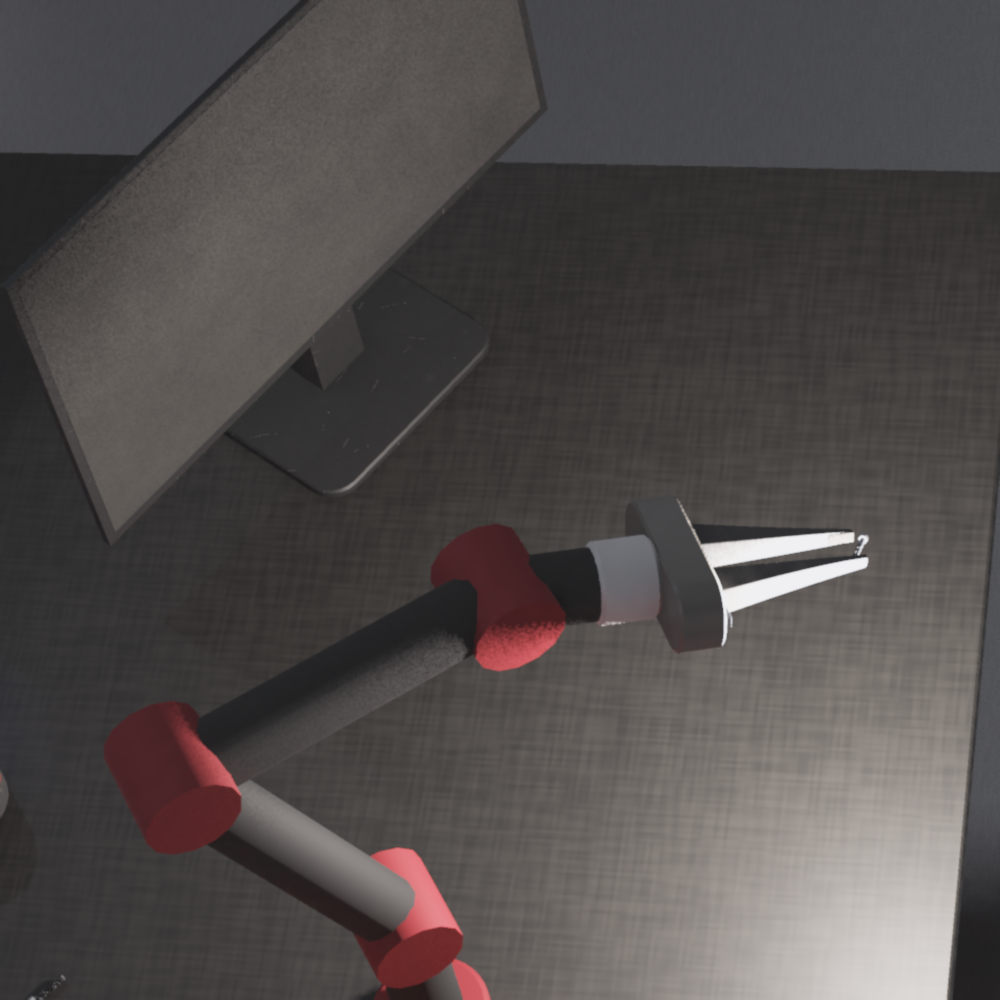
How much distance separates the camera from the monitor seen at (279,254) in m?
About 3.33 m
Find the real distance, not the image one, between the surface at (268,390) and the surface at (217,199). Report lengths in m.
About 0.33 m
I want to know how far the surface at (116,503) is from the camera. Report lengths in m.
About 3.33 m
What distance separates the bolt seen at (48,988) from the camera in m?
About 3.21 m
